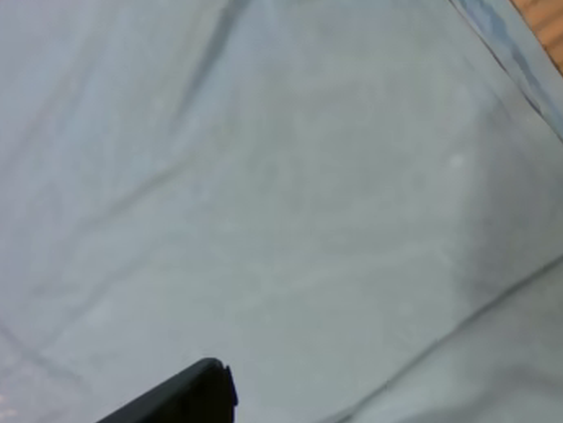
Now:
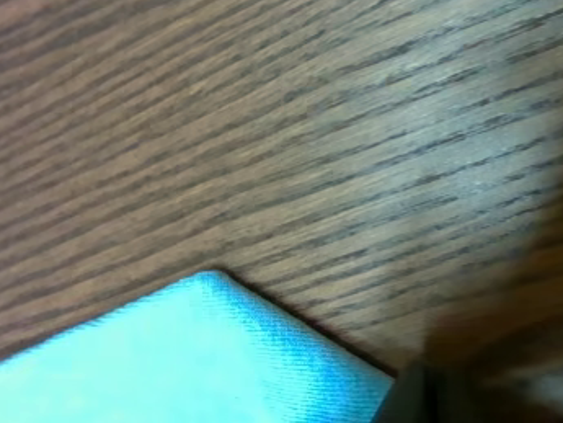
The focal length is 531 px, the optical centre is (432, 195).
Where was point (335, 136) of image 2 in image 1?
out of view
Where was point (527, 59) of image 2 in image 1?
out of view
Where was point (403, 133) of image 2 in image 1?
out of view
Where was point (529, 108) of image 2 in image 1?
out of view
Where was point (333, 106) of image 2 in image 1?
out of view
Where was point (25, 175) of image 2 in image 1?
out of view
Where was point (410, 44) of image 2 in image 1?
out of view
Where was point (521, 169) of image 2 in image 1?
out of view
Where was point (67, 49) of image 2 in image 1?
out of view
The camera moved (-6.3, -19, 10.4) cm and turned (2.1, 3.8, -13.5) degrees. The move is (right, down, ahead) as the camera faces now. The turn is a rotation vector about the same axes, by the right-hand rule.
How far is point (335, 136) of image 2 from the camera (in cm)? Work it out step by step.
Same point in image 1: out of view, so can't triangulate
Depth: about 10.0 cm
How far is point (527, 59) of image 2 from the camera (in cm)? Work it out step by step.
Same point in image 1: out of view, so can't triangulate
Depth: about 9.0 cm
